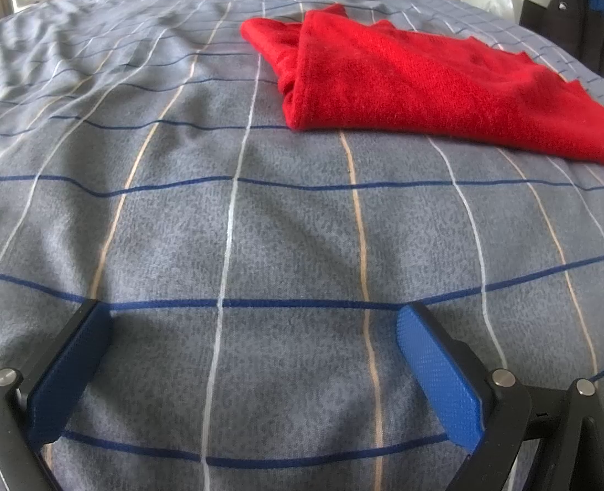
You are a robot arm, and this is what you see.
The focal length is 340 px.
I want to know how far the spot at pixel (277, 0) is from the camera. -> approx. 399 millimetres
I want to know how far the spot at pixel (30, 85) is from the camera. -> approx. 199 millimetres
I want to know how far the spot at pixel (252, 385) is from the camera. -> approx. 83 millimetres
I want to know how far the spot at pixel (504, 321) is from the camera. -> approx. 99 millimetres
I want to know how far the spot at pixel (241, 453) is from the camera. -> approx. 73 millimetres
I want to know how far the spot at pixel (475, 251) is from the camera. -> approx. 115 millimetres
